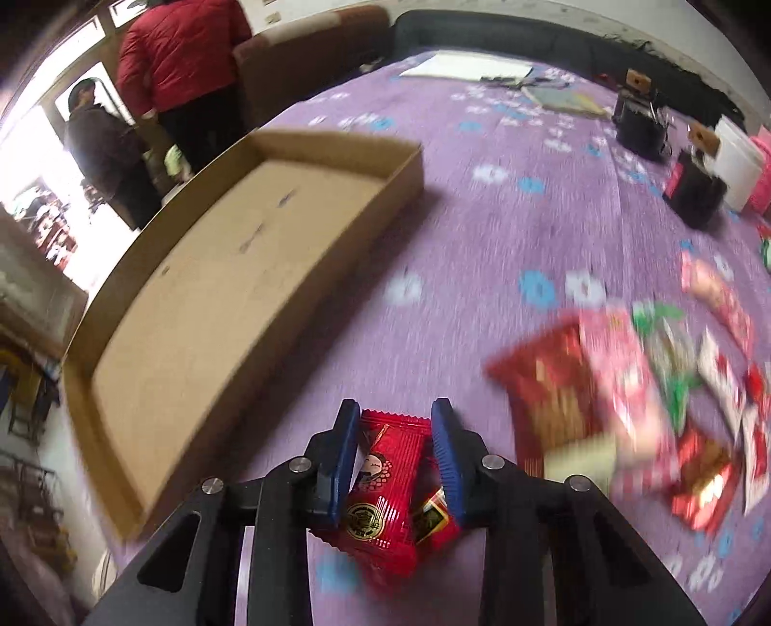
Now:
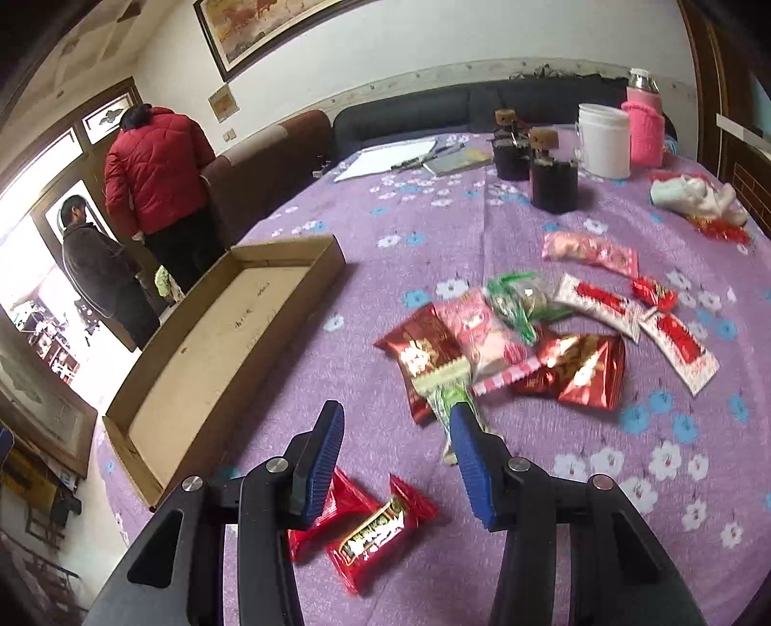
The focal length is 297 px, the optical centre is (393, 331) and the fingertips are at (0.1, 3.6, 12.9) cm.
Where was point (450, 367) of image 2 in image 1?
[594, 444]
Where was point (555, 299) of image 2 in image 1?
[698, 366]
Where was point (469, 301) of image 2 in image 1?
[621, 335]
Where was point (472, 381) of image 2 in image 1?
[616, 473]
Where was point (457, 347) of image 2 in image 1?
[603, 410]
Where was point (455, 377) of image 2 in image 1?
[598, 463]
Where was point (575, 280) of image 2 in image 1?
[714, 346]
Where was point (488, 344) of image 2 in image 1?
[647, 425]
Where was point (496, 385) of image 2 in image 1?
[635, 483]
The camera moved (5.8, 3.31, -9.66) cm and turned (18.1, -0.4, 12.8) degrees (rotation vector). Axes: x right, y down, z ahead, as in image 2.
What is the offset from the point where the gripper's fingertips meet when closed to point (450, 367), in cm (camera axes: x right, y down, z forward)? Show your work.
Same point in image 1: (594, 444)
Lens distortion: too large to triangulate
Depth ≈ 16.9 cm
Right of the camera = (x - centre x) × depth / focal length = (450 - 393) × 16.9 / 297 = 3.2 cm
Down from the camera = (y - centre y) × depth / focal length = (367 - 331) × 16.9 / 297 = 2.0 cm
From the fingertips = (right, down, depth) - fingertips = (3.2, 2.0, 16.9) - (0.1, 3.6, 12.9) = (3.1, -1.6, 4.0) cm
Between the fingers? no
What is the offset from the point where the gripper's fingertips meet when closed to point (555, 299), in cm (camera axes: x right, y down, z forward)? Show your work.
Same point in image 1: (698, 366)
Lens distortion: too large to triangulate
Depth ≈ 18.6 cm
Right of the camera ≈ 11.4 cm
Down from the camera ≈ -2.2 cm
From the fingertips = (right, down, depth) - fingertips = (11.4, -2.2, 18.6) - (0.1, 3.6, 12.9) = (11.3, -5.8, 5.7) cm
Between the fingers? no
